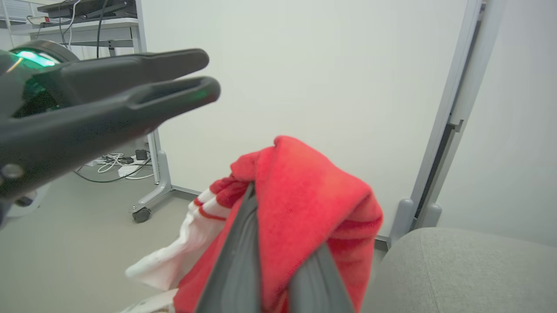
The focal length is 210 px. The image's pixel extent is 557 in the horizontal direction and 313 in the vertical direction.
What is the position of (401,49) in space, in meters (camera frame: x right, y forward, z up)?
(0.316, 0.529, 0.269)

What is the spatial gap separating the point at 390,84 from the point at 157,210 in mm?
999

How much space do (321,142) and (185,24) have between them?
23.25 inches

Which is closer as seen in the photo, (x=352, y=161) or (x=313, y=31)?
(x=313, y=31)

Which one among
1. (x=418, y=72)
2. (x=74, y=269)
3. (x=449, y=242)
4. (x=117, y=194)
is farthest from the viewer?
(x=117, y=194)

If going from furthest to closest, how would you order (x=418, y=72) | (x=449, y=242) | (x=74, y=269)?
(x=74, y=269) → (x=418, y=72) → (x=449, y=242)

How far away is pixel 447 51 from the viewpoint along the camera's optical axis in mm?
498

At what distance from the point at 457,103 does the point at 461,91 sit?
0.03m

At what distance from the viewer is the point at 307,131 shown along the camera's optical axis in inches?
26.97

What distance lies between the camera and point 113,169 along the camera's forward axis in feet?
4.11

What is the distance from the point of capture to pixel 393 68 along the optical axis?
54.9cm

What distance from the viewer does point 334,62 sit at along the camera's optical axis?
589 mm

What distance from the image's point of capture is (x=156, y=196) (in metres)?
0.92

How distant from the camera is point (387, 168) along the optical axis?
0.65 metres

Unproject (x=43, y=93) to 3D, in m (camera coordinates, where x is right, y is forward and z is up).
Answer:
(-0.107, 0.093, 0.029)

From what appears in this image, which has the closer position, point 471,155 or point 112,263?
point 471,155

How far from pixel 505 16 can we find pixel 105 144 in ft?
2.44

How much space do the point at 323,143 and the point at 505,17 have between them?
0.52 metres

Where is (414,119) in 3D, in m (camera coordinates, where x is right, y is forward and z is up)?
(0.377, 0.576, 0.098)

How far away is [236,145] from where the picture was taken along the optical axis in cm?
79.0

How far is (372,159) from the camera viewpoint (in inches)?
25.65

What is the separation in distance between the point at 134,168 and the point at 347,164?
121.0 cm

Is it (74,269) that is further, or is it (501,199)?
(74,269)
